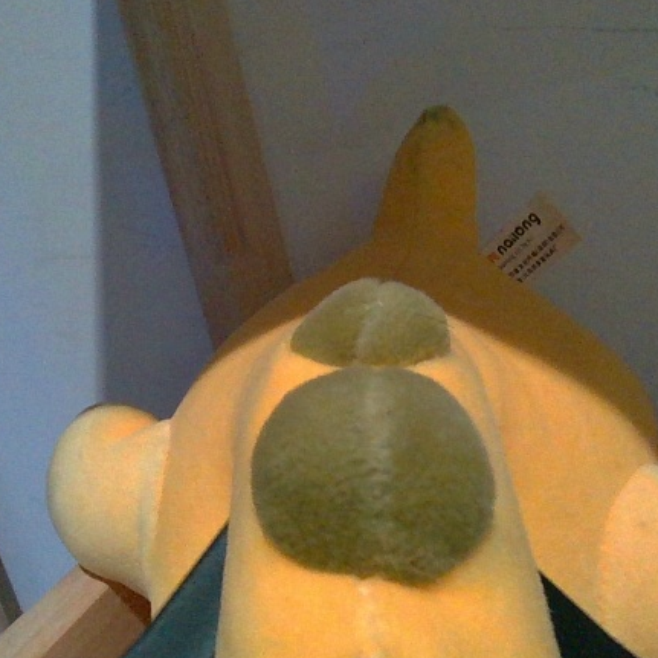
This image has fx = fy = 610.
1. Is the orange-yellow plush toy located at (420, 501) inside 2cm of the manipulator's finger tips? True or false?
False.
